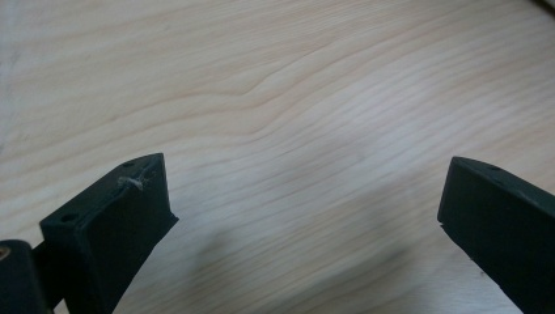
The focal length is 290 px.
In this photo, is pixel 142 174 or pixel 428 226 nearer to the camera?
pixel 142 174

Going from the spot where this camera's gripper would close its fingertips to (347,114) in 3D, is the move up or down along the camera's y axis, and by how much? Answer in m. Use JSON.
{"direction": "up", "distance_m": 0.028}

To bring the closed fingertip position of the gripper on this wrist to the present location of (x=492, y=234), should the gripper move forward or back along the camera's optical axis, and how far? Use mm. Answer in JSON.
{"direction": "back", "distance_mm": 47}

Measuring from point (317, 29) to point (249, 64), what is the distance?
0.048 m

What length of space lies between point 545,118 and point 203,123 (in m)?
0.162

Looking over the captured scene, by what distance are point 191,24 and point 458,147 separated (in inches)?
6.45

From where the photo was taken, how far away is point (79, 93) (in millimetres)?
153

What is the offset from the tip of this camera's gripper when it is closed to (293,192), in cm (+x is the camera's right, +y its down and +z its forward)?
(-0.3, 0.8, 0.8)

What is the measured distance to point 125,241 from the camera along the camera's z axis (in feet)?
0.217

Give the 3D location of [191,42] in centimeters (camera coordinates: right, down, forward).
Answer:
(-5.1, -6.8, 16.8)

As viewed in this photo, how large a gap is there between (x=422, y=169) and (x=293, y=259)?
6.7cm

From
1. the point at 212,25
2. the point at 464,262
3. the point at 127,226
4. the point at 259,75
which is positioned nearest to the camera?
the point at 127,226

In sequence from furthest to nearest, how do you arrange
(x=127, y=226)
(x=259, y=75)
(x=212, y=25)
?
(x=212, y=25), (x=259, y=75), (x=127, y=226)

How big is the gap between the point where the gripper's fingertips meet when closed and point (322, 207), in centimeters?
1.6

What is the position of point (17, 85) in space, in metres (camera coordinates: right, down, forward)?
(-0.146, -0.040, 0.158)

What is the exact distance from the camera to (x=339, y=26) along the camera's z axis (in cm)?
16.9

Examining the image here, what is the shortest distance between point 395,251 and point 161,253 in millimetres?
91

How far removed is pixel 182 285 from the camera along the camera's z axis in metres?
0.106

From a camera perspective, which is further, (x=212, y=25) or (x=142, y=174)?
(x=212, y=25)

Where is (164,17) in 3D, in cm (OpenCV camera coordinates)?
(-7.3, -9.0, 18.1)

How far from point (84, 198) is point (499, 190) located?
0.092 m

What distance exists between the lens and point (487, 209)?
0.220ft

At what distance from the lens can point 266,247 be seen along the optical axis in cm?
11.1

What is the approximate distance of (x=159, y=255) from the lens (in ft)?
0.366

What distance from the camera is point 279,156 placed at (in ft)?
0.425

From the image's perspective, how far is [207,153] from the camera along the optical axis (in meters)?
0.132

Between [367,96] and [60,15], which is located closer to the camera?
[367,96]
